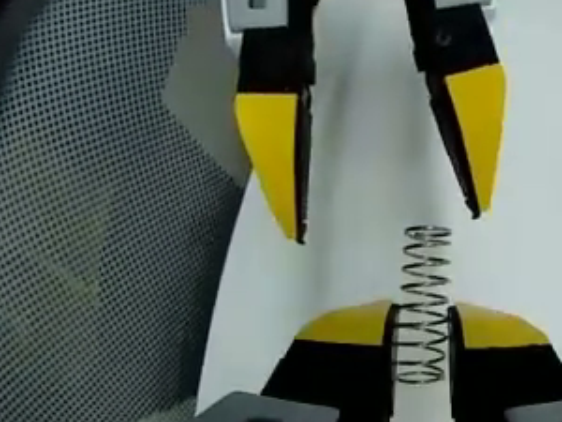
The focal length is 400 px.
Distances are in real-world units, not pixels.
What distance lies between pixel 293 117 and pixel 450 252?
0.455 feet

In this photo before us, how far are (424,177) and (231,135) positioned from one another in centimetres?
14.0

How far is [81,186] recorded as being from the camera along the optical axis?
207 millimetres

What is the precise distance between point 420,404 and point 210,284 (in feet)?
0.530

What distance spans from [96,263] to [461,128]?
0.679 feet

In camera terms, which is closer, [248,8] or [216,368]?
[248,8]

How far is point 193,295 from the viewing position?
27.4 centimetres

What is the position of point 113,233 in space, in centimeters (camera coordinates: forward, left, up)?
(22.5, 10.2, -1.7)

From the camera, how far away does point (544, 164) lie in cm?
20.7

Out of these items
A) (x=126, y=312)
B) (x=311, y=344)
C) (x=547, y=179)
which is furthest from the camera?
(x=126, y=312)

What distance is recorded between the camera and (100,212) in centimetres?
21.8

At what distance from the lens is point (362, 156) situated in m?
0.244

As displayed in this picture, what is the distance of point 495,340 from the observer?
0.081 metres

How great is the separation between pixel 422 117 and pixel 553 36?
0.440ft

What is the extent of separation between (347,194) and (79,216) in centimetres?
16.2

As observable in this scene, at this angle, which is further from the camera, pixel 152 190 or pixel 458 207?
pixel 152 190

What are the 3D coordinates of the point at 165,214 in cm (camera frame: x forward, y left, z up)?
(25.2, 7.6, -0.5)

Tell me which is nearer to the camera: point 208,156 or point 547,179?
point 547,179

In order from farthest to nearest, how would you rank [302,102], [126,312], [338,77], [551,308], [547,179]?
[338,77]
[126,312]
[547,179]
[551,308]
[302,102]

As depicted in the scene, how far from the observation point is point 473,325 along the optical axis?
9.2 cm

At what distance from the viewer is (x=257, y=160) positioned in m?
0.127

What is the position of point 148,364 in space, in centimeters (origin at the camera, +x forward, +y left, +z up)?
(24.4, 9.5, -10.3)

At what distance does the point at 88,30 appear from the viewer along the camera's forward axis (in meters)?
0.192
